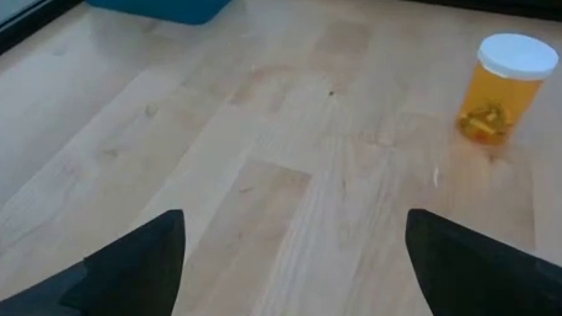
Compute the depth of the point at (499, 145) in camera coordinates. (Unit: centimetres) 29.6 centimetres
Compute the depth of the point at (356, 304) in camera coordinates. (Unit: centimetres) 21.6 centimetres
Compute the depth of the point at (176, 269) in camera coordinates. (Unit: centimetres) 9.8 centimetres
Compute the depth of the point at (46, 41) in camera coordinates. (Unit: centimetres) 40.8 centimetres
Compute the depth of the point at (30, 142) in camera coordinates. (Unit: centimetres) 30.5 centimetres
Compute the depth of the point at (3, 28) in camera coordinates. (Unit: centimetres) 39.1 centimetres
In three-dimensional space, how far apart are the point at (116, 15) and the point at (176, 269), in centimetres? 42.6 centimetres
